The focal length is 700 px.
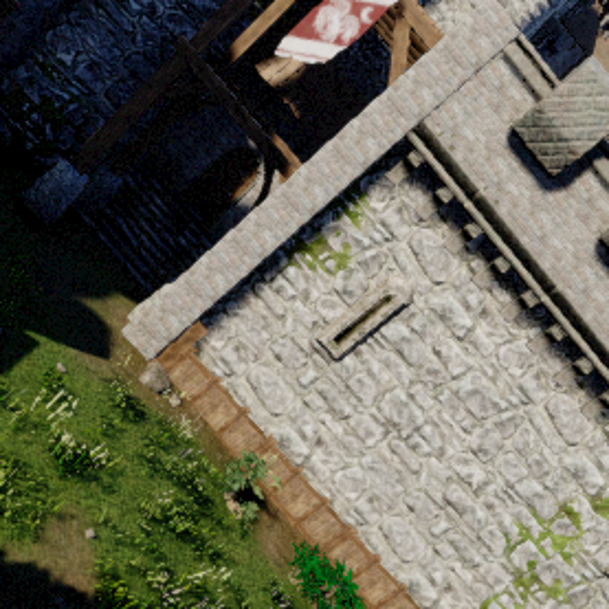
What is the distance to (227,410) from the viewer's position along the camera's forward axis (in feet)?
55.8

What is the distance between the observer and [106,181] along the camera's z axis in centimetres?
1962

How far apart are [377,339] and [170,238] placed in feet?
26.0

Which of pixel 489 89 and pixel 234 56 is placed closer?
pixel 489 89

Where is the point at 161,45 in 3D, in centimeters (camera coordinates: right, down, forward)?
(-375, -672, 1893)

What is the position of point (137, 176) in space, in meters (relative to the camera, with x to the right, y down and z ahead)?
(-5.05, -3.77, 21.58)

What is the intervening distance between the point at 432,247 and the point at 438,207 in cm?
90

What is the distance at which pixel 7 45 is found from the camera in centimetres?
1748

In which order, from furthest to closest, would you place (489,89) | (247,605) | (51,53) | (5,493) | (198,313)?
1. (51,53)
2. (198,313)
3. (489,89)
4. (247,605)
5. (5,493)

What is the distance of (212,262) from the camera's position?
16125 millimetres

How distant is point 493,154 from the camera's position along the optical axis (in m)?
15.1

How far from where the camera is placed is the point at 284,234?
15.8 meters

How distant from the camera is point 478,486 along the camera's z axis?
16835 mm

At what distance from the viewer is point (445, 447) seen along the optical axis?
16.8 m

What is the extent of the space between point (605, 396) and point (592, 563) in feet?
14.3

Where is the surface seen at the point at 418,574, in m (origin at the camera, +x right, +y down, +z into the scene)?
(2.89, 6.89, 17.36)

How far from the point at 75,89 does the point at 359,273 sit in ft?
29.8

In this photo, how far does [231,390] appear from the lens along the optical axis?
1709 cm

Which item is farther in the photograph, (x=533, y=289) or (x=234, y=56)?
(x=234, y=56)

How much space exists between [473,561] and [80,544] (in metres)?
10.6

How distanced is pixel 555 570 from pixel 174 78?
1490 cm

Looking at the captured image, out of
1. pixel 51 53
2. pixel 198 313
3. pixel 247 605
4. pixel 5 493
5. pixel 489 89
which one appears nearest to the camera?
pixel 5 493

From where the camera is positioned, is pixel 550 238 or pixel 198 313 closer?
pixel 550 238
